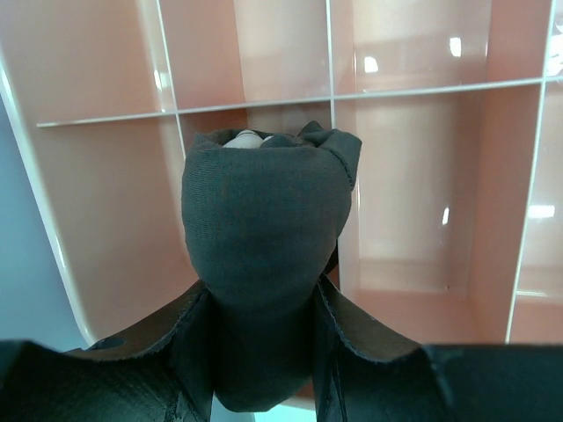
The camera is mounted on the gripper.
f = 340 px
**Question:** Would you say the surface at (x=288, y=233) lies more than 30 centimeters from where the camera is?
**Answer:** no

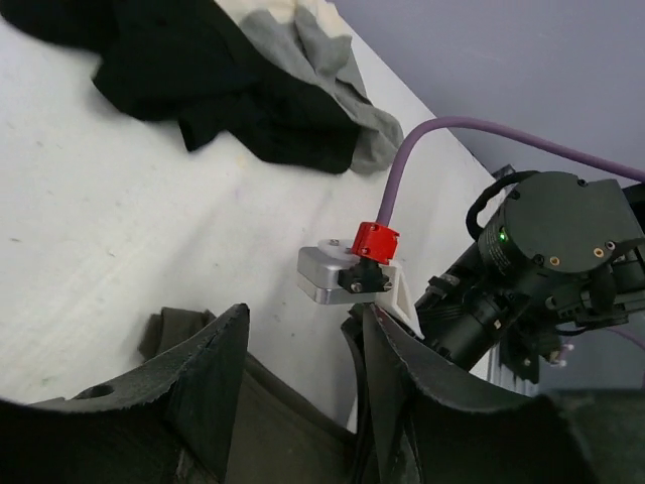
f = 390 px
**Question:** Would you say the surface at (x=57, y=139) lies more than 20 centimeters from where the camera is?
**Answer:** yes

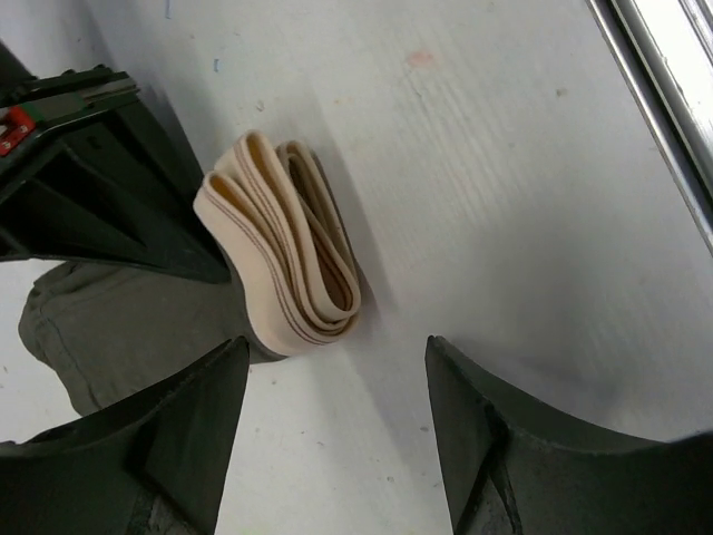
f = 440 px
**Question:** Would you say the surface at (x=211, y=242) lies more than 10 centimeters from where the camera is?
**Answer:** yes

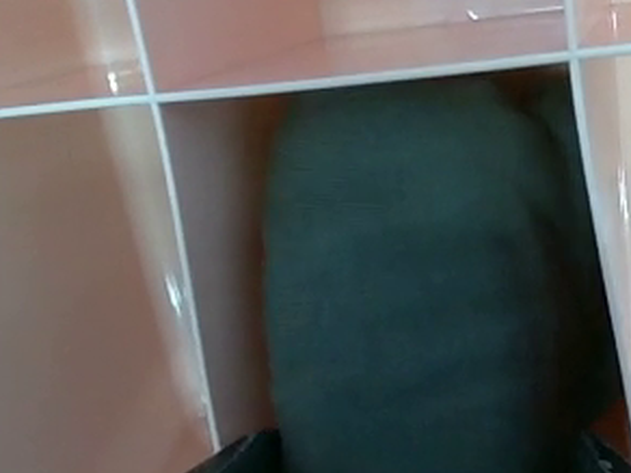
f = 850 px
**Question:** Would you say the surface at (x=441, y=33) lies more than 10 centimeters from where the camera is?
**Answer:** yes

